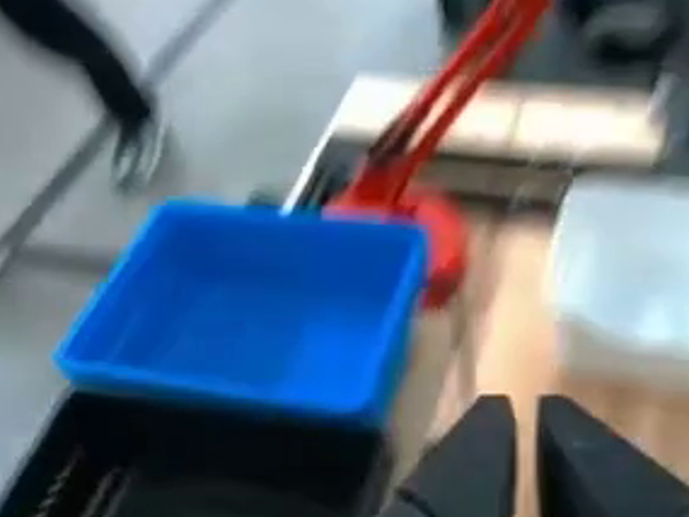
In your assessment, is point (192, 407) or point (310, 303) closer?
point (192, 407)

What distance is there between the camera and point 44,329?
1973 millimetres

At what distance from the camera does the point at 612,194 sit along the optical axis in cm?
57.7

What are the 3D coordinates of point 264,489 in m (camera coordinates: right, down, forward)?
(-0.037, 0.109, 0.373)

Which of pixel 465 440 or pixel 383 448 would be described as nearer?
pixel 465 440

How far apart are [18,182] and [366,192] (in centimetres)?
197.9

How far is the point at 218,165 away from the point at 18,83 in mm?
939

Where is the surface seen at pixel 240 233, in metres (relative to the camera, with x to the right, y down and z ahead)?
(-0.053, -0.013, 0.431)

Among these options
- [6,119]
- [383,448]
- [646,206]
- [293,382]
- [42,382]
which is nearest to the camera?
[383,448]

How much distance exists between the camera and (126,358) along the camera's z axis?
396mm

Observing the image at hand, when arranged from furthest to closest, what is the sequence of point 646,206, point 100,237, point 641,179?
point 100,237, point 641,179, point 646,206

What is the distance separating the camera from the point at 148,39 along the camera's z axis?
285.1 cm

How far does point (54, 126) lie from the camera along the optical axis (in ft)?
8.479

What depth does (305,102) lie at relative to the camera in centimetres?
243.8

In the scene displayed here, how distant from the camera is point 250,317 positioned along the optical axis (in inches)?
17.04

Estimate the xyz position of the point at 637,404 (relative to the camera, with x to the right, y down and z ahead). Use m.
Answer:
(0.211, 0.106, 0.539)

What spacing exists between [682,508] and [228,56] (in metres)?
2.744

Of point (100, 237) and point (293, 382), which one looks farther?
point (100, 237)

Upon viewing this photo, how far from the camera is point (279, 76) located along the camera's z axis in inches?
100.76

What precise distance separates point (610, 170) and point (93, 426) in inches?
19.99

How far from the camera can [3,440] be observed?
1758 millimetres

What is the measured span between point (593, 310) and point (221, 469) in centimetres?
30.9

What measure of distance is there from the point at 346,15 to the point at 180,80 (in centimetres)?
60.2
